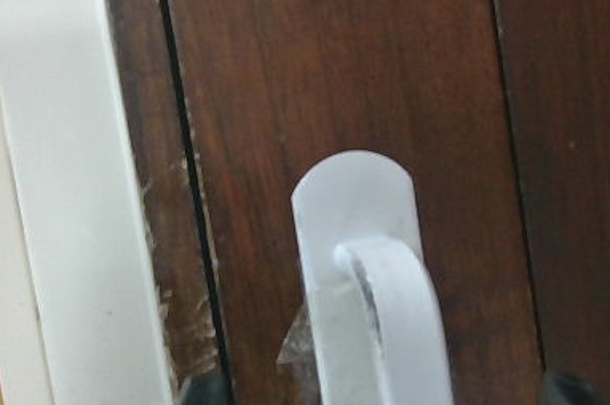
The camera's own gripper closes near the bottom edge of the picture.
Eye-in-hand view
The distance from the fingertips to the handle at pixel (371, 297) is 2.3 centimetres.
